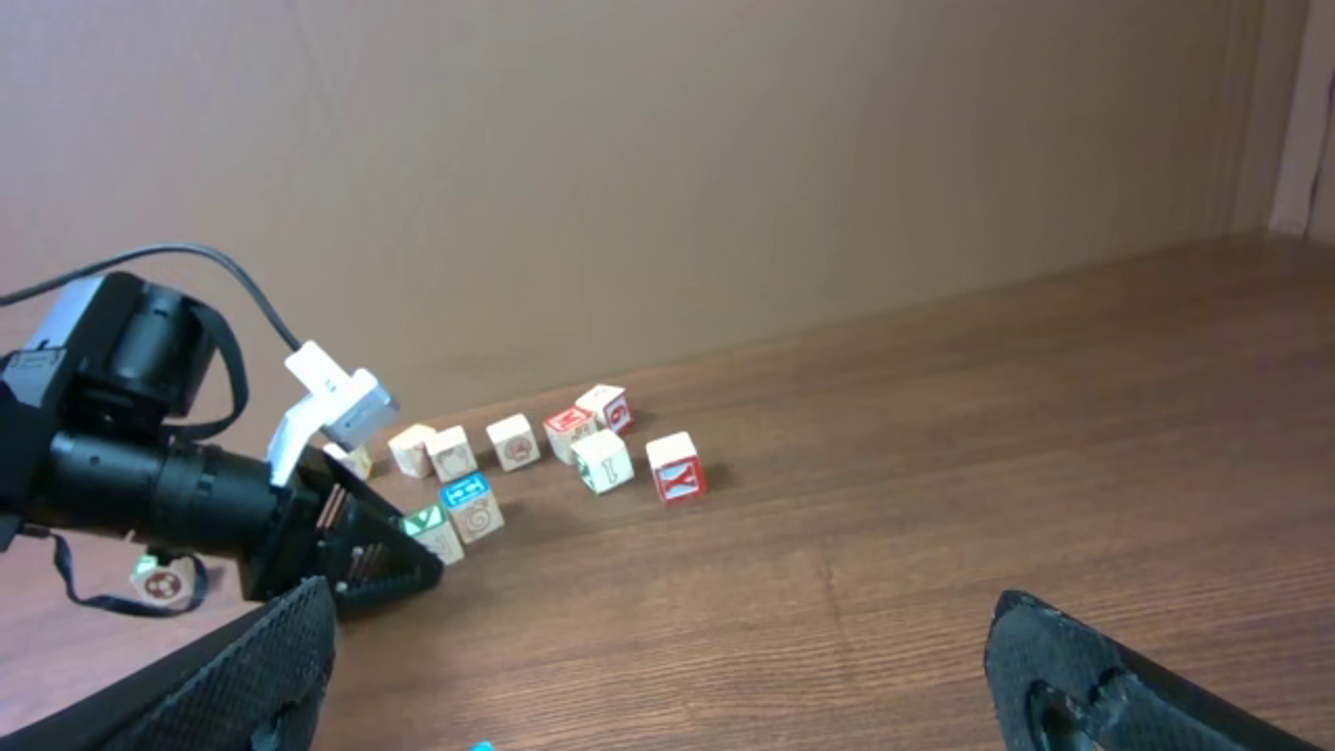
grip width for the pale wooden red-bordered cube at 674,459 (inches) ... 1.3
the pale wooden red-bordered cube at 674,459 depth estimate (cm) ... 43.2
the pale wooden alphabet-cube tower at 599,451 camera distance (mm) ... 464
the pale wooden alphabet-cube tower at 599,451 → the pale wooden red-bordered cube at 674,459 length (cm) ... 6.0
